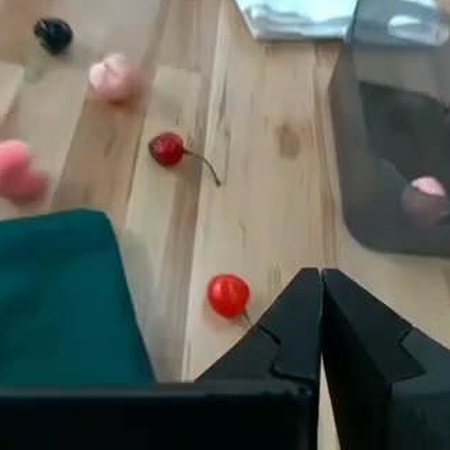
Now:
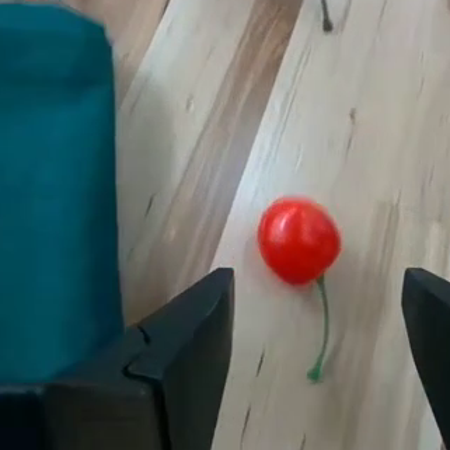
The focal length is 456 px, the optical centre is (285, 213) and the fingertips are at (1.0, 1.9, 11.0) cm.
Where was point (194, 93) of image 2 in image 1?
[155, 235]
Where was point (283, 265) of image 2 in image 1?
[223, 309]
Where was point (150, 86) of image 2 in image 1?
[133, 236]
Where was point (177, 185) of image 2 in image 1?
[158, 285]
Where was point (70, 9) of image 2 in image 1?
[85, 208]
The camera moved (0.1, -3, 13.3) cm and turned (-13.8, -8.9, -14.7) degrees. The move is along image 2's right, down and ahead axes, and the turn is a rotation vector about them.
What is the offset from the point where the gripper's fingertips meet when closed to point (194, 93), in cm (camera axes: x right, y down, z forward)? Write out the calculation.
Same point in image 1: (155, 235)
Lens distortion: small
Without the rotation = (155, 235) rotated by (13.8, 8.9, 14.7) degrees = (239, 101)
Parallax in x = 239 - 194 = 45 px
Pixels from centre = 239 - 285 = -46 px
Depth = (focal length * move right - pixels from centre * move ahead) / parallax = (456 * 0.1 - (-46) * 13.3) / 45 = (45.6 - (-611.8)) / 45 = 657.4 / 45 = 14.6 cm
Right of the camera = (x - centre x) * depth / focal length = (194 - 285) * 14.6 / 456 = -2.9 cm
Down from the camera = (y - centre y) * depth / focal length = (93 - 213) * 14.6 / 456 = -3.8 cm
Offset = (right, down, depth) - fingertips = (-2.9, -3.8, 14.6) - (1.0, 1.9, 11.0) = (-3.9, -5.7, 3.6) cm
Would the fingertips close on that exact spot? no
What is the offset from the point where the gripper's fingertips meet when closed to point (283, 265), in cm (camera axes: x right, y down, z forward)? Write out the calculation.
Same point in image 1: (223, 309)
Lens distortion: small
Without the rotation = (223, 309) rotated by (13.8, 8.9, 14.7) degrees = (286, 189)
Parallax in y = 189 - 265 = -76 px
Pixels from centre = 189 - 213 = -24 px
Depth = (focal length * move down - pixels from centre * move ahead) / parallax = (456 * (-3) - (-24) * 13.3) / (-76) = (-1368 - (-319.2)) / (-76) = -1048.8 / (-76) = 13.8 cm
Right of the camera = (x - centre x) * depth / focal length = (283 - 285) * 13.8 / 456 = -0.1 cm
Down from the camera = (y - centre y) * depth / focal length = (265 - 213) * 13.8 / 456 = 1.6 cm
Offset = (right, down, depth) - fingertips = (-0.1, 1.6, 13.8) - (1.0, 1.9, 11.0) = (-1.1, -0.3, 2.8) cm
Would the fingertips close on that exact spot? no
